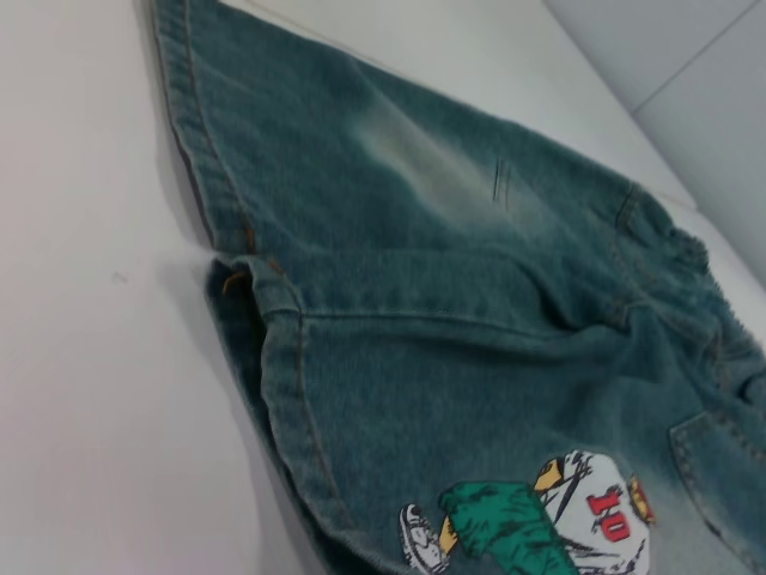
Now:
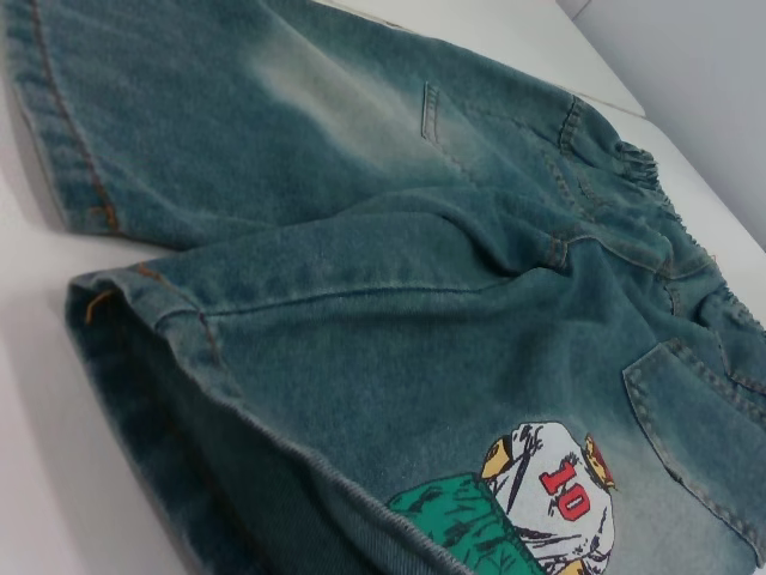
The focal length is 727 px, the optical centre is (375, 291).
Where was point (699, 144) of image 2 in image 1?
[750, 241]
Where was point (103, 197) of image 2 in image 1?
[245, 223]
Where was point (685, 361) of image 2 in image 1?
[728, 432]
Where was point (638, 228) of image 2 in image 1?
[689, 306]
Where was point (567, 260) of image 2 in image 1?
[627, 321]
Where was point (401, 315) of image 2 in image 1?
[475, 348]
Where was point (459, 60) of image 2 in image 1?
[529, 142]
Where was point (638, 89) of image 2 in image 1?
[692, 185]
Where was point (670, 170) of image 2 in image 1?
[720, 260]
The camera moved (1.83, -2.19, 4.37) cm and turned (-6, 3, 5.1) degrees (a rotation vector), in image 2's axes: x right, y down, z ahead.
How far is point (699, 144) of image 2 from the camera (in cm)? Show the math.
Match in image 1: (750, 241)
Lens distortion: small
With the camera's turn undone = (750, 241) rotated by (6, -3, -5.1) degrees = (699, 135)
Disparity in y = 135 - 144 = -9 px, too small to triangulate
Depth by eye: about 89.0 cm
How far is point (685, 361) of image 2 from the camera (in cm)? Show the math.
Match in image 1: (728, 432)
Lens distortion: small
With the camera's turn undone = (728, 432) rotated by (6, -3, -5.1) degrees = (685, 323)
Disparity in y = 323 - 361 = -38 px
Pixels from centre = 323 - 291 = 32 px
Depth = (focal length * move down - pixels from centre * move ahead) / disparity = (727 * (-2.19) - 32 * 4.37) / (-38) = (-1592.13 - 139.84) / (-38) = -1731.97 / (-38) = 45.6 cm
